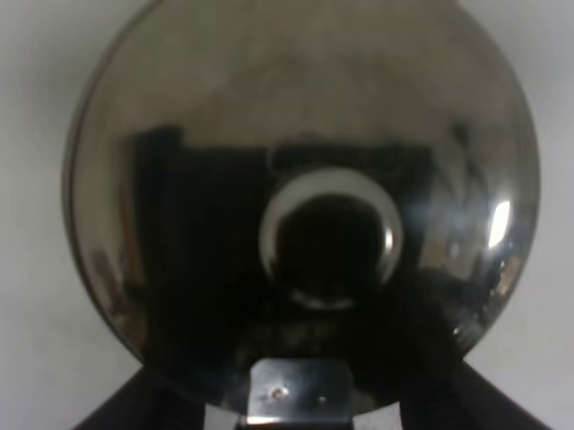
The point at x=520, y=380 or the point at x=33, y=73, farther from camera?
a: the point at x=33, y=73 b: the point at x=520, y=380
b
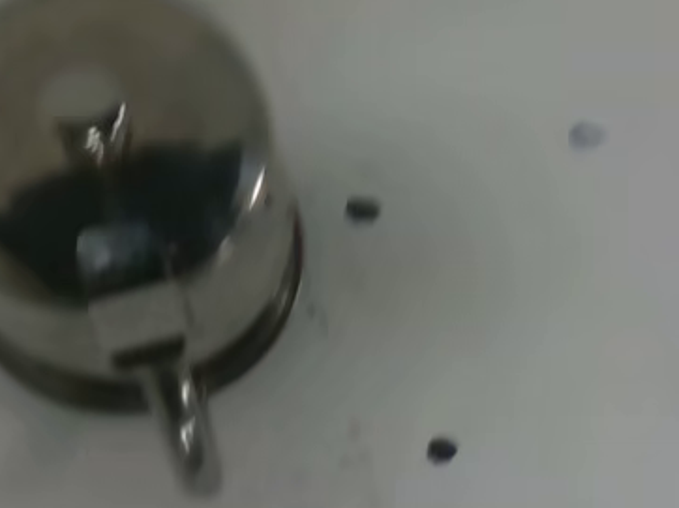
The teapot at x=94, y=203 or the point at x=304, y=353, farther from camera?
a: the teapot at x=94, y=203 b: the point at x=304, y=353
b
